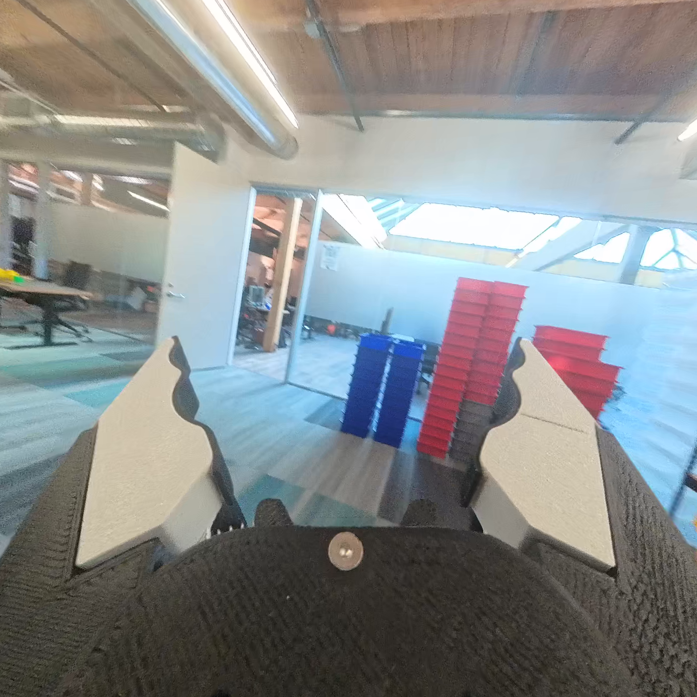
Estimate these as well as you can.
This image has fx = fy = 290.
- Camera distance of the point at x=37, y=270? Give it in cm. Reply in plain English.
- I'd estimate 495cm.
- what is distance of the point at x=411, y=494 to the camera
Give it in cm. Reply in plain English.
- The depth is 200cm.
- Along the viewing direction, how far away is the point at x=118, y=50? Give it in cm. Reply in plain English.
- I'd say 330cm.
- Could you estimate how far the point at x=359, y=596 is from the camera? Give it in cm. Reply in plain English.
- 4cm.
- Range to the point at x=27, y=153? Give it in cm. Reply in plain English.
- Its depth is about 464cm.
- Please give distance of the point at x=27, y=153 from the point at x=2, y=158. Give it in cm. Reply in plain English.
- It comes to 73cm.
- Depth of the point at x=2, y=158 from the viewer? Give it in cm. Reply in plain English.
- 488cm.
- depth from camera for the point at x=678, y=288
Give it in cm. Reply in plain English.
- 242cm, roughly.
